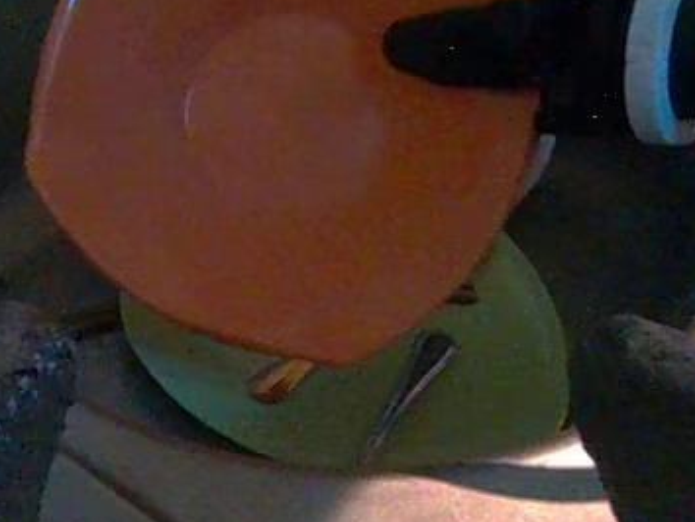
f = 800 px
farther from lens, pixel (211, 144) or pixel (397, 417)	pixel (397, 417)
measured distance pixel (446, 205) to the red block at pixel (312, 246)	not in view
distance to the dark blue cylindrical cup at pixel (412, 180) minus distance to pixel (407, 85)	not in view
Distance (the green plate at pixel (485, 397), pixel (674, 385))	12.0 inches
